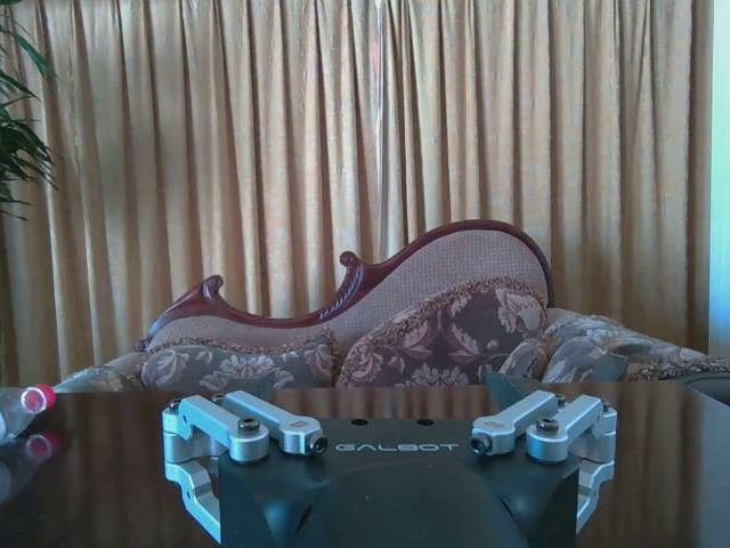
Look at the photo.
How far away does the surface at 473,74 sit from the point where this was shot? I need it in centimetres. about 229.8 centimetres
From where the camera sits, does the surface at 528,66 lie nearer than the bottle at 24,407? no
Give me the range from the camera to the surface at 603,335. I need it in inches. about 49.9 inches
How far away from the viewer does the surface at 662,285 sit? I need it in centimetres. about 232.6 centimetres
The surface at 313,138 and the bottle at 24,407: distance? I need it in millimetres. about 1993 millimetres
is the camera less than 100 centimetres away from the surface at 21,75 no
